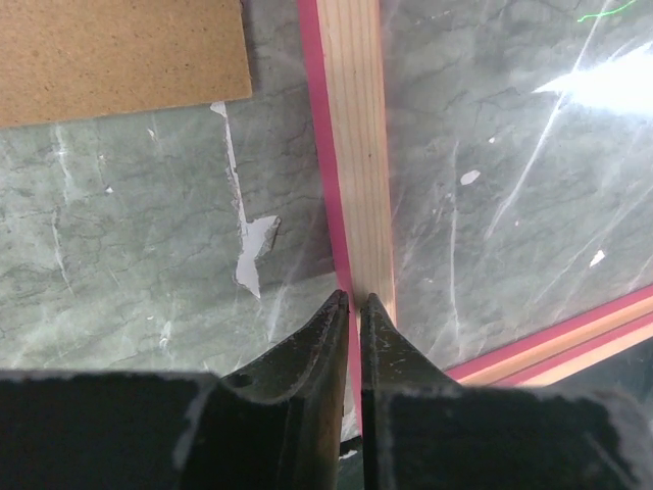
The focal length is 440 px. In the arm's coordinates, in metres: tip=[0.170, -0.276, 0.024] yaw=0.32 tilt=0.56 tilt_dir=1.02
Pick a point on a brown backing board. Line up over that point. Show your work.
Brown backing board: pixel (50, 60)
Going straight down, the gripper lands at: (334, 271)
Gap right in the picture: about -0.065 m
Gap up in the picture: about 0.076 m
Picture right, in the arm's axes = (cos(yaw), sin(yaw)) = (cos(0.32), sin(0.32)) = (0.949, 0.315)
Picture up, in the arm's axes = (-sin(yaw), cos(yaw)) = (-0.315, 0.949)
Move = gap right * picture right + gap up * picture up = -0.065 * (0.949, 0.315) + 0.076 * (-0.315, 0.949) = (-0.086, 0.052) m
Target = tip + move = (0.170, -0.276) + (-0.086, 0.052) = (0.084, -0.224) m
Distance to move = sqrt((-0.086)^2 + 0.052^2) = 0.100 m
Already lined up (within 0.02 m)? 0.100 >= 0.02, so no
